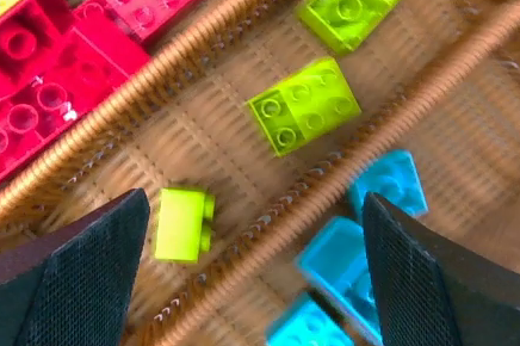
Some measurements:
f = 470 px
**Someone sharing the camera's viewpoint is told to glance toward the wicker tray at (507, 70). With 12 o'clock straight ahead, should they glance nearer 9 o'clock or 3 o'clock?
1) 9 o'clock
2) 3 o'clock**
2

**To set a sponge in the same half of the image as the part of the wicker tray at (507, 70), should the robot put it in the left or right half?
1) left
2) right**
2

